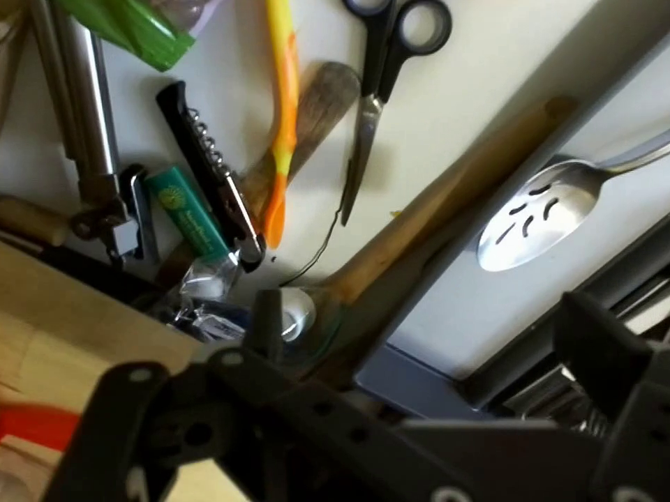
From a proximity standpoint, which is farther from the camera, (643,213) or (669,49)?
(643,213)

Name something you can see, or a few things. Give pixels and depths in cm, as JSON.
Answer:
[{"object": "corkscrew", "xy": [197, 146], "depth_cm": 30.0}, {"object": "yellow-orange utensil", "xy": [285, 105], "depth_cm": 27.7}]

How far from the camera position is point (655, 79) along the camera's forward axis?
0.254 meters

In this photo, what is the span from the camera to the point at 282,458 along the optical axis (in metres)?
0.096

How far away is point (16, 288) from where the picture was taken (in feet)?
0.488

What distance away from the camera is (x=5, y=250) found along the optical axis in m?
0.156

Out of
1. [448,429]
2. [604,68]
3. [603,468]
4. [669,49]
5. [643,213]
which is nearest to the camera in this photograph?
[603,468]

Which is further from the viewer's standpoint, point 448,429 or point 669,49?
point 669,49

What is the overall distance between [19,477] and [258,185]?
19.7cm

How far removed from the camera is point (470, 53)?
270 mm

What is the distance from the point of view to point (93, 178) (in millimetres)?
304

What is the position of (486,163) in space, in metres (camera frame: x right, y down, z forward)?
(0.083, -0.048, 0.283)

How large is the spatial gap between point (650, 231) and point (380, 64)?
0.185m

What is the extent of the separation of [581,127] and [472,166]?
0.186 feet

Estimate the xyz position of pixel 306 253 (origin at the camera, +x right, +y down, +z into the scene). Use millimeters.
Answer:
(-19, 2, 345)

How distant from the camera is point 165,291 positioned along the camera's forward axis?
37.0cm

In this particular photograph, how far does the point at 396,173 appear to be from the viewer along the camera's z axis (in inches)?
12.13

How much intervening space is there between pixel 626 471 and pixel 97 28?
0.271 m
